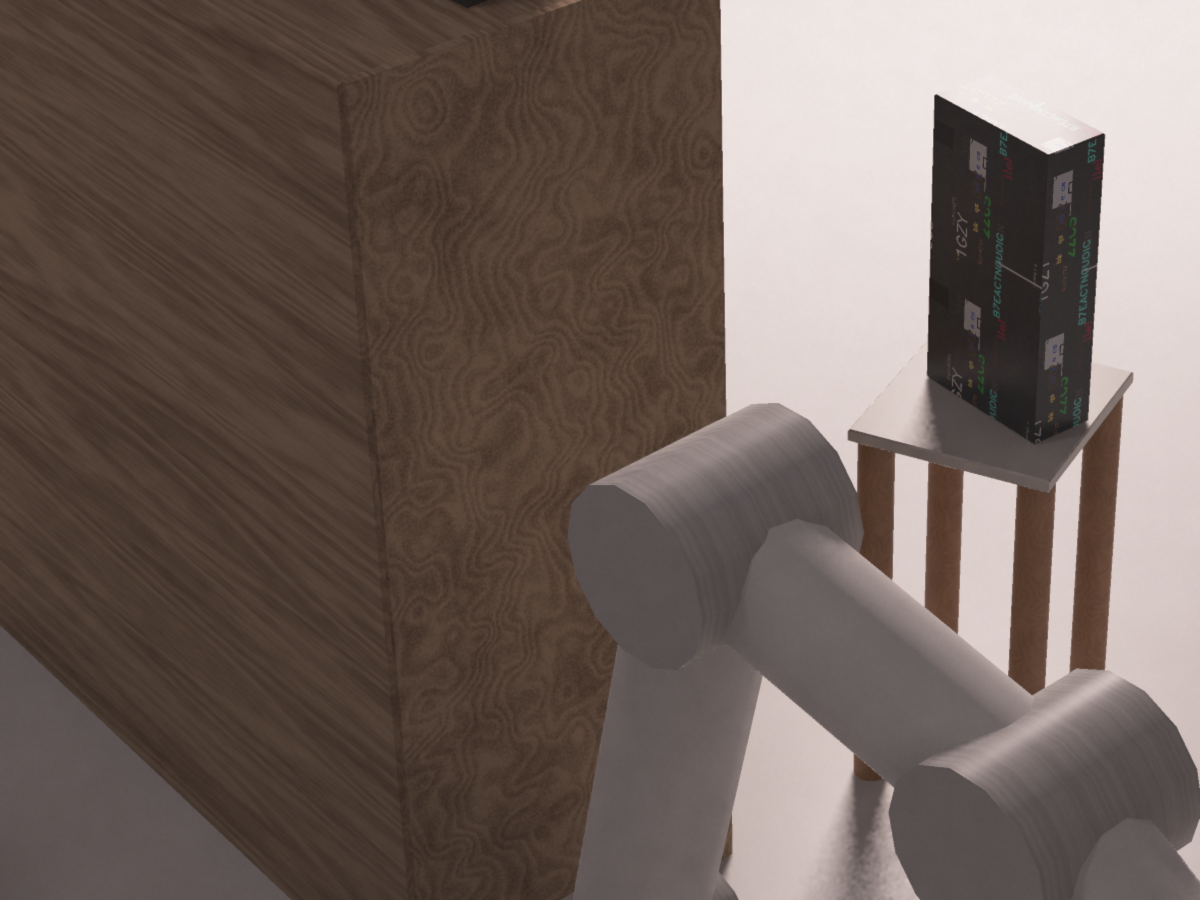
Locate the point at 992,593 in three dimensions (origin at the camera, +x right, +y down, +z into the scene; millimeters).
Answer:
(249, 91, 1990)

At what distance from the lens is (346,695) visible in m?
1.605

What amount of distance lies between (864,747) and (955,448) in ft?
1.384

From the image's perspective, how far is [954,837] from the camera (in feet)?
4.133

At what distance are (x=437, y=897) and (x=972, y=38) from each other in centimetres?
124.5

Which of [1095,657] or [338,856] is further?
[1095,657]

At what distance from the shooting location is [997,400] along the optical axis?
1.704 m

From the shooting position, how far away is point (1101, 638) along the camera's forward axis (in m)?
1.834

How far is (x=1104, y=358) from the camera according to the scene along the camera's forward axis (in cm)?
222.4

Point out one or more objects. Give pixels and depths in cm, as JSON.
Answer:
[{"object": "box", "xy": [1013, 256], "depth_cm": 164.8}]

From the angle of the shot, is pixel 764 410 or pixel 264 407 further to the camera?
pixel 264 407

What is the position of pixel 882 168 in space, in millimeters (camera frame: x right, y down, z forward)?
(223, -222, 2475)

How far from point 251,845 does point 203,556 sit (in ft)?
0.636

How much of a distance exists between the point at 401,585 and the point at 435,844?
169mm

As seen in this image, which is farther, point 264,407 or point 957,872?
point 264,407

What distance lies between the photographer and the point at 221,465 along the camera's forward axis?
64.06 inches

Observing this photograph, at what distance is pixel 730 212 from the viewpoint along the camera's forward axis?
242.3cm

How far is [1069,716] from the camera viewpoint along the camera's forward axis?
126.9 centimetres
